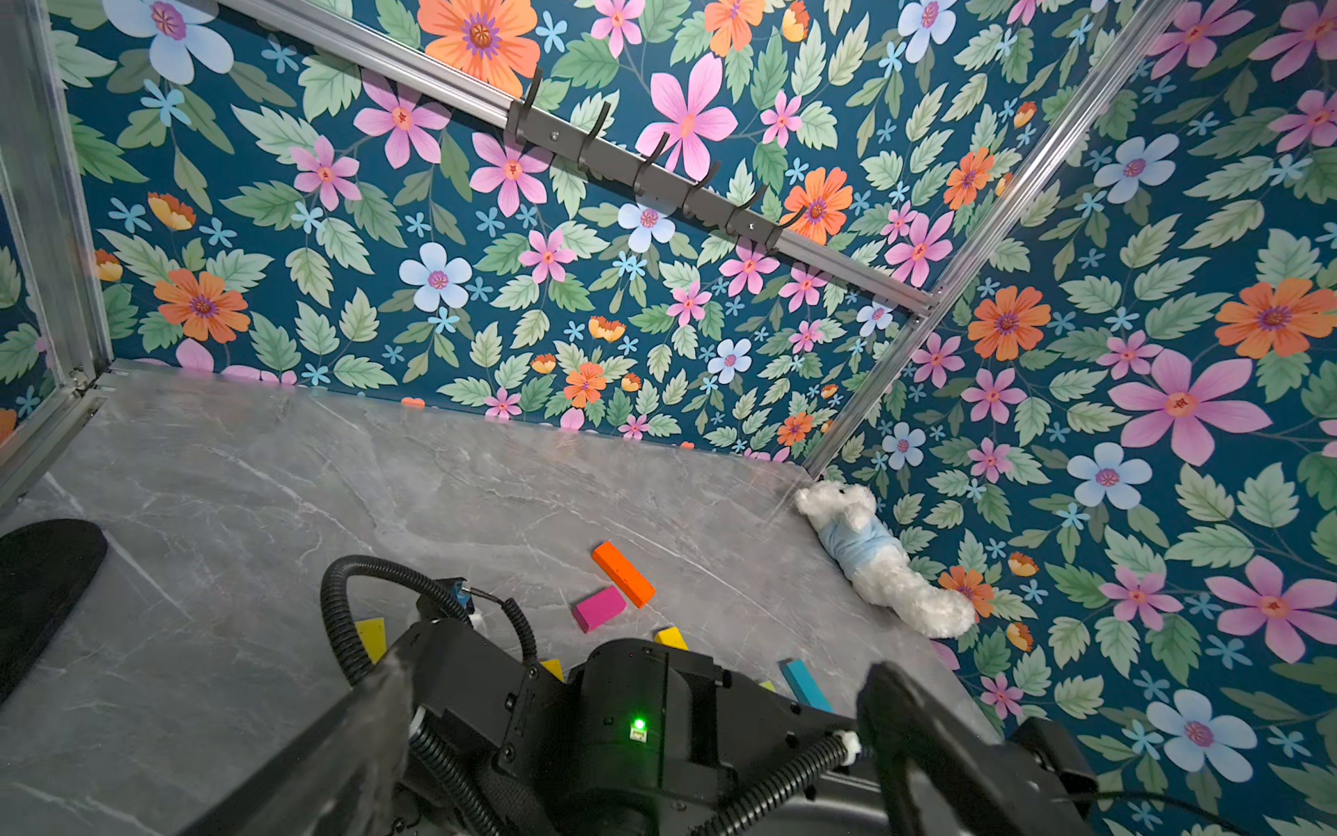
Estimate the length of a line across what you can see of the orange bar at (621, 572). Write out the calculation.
True size: about 9.0 cm
Opposite edges: (598, 547), (648, 601)
Size in pixels = sqrt((648 - 598)^2 + (601 - 547)^2) = 74 px
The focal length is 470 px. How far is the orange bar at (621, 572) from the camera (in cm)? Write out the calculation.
Distance = focal length * true size / size in pixels = 470 * 9.0 / 74 = 57.2 cm
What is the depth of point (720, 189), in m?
0.643
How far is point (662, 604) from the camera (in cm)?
59.9
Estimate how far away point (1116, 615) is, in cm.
63.1
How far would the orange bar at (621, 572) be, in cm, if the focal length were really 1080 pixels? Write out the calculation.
Distance = focal length * true size / size in pixels = 1080 * 9.0 / 74 = 131.4 cm
